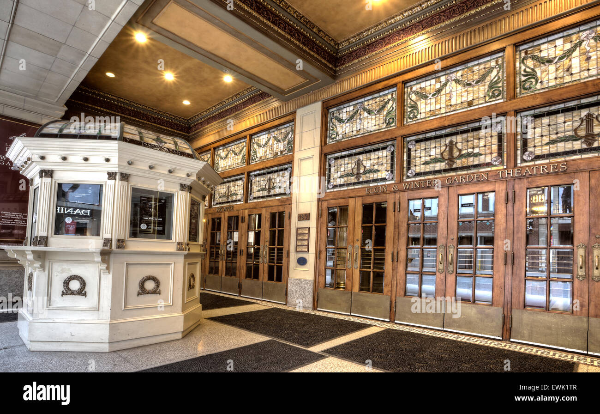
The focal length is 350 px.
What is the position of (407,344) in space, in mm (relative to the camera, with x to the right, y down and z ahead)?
(1297, 1660, 4246)

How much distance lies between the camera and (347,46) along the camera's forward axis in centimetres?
676

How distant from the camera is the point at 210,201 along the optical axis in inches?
399

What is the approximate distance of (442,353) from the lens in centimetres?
388

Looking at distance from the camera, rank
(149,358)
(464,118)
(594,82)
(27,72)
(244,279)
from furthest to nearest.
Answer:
(244,279) → (27,72) → (464,118) → (594,82) → (149,358)

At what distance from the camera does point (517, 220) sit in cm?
456

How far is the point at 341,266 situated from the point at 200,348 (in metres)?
3.29

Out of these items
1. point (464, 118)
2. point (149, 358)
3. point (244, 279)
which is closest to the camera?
point (149, 358)

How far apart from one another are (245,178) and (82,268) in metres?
5.55

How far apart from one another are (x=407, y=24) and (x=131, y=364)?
20.5 ft

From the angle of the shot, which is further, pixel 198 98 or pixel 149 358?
pixel 198 98

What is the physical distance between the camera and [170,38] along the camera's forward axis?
19.6 ft

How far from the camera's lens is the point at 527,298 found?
4.41m

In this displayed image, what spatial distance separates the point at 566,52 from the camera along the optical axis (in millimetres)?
4461

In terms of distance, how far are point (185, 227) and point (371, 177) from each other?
3.45m

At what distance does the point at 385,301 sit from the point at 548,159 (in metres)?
3.05

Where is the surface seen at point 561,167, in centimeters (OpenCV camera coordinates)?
(318, -49, 427)

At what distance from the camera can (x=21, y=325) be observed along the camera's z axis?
13.1ft

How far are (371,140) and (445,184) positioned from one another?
162 cm

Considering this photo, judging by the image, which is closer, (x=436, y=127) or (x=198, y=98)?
(x=436, y=127)

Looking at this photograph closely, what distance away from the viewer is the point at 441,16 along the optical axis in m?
5.53

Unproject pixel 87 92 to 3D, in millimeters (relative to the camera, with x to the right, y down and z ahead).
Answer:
(-5510, -2955, 9086)

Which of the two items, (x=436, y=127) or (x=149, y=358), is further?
(x=436, y=127)
